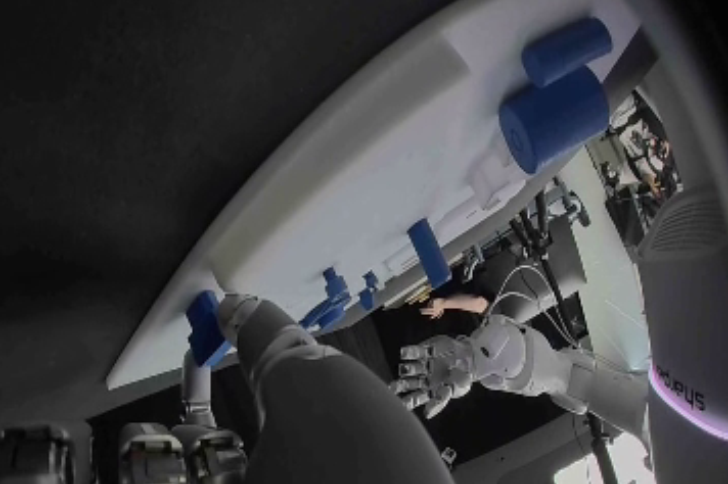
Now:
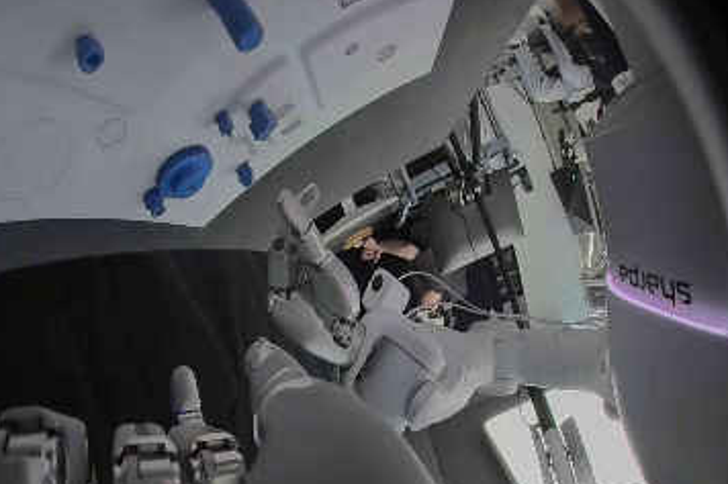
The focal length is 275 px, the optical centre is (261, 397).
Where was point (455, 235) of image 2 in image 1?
[520, 292]
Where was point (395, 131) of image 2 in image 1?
[478, 230]
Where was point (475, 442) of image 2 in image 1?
out of view
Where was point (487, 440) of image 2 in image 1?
out of view
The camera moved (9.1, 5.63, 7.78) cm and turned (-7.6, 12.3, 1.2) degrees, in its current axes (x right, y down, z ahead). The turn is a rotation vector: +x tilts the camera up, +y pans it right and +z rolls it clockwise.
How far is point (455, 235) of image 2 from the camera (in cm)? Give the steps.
Same point in image 1: (520, 292)
Lens distortion: too large to triangulate
Estimated depth ≈ 120.8 cm
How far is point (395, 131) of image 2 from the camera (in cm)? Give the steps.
Same point in image 1: (478, 230)
Lens distortion: too large to triangulate
Estimated depth ≈ 38.4 cm
